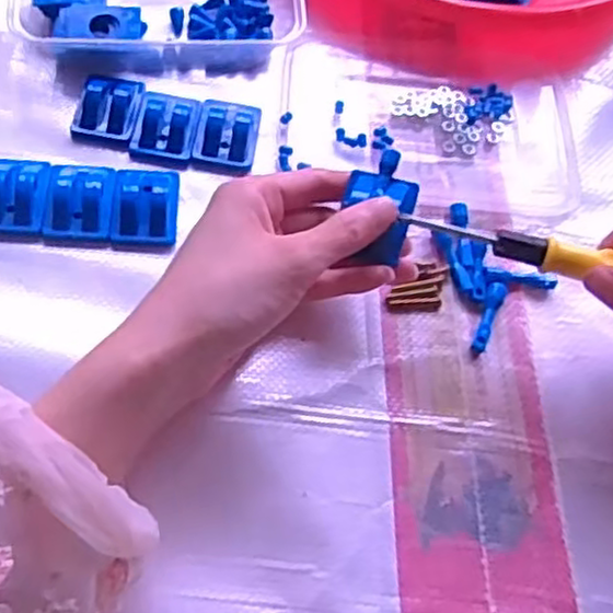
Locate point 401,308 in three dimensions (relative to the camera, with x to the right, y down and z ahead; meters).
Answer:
(0.047, -0.001, 0.399)

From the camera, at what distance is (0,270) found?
0.37 metres

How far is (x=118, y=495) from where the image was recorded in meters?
0.28

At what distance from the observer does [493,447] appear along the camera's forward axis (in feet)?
1.22

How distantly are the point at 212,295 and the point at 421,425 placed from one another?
0.12 m

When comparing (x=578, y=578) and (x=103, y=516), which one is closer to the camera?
(x=103, y=516)

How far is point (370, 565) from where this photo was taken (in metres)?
0.34

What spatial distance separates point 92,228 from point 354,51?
0.671ft

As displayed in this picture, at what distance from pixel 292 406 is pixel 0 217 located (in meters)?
0.17

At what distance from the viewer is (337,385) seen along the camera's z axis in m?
0.37

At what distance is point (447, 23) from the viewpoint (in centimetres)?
48.4

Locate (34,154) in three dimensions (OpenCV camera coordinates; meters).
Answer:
(-0.149, -0.083, 0.402)

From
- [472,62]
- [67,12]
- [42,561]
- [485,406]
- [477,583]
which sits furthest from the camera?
[472,62]

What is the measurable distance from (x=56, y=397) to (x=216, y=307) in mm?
70

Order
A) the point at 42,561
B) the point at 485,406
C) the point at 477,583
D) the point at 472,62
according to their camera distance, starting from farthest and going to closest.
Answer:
1. the point at 472,62
2. the point at 485,406
3. the point at 477,583
4. the point at 42,561

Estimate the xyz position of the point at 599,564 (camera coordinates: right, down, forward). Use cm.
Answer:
(12.4, 10.8, 35.7)

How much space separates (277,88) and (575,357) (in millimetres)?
220

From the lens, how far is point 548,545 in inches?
14.03

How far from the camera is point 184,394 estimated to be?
315 millimetres

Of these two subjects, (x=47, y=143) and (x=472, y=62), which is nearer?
(x=47, y=143)

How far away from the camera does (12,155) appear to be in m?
0.40

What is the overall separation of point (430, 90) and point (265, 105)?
0.329 ft

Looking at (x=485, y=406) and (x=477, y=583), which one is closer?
(x=477, y=583)
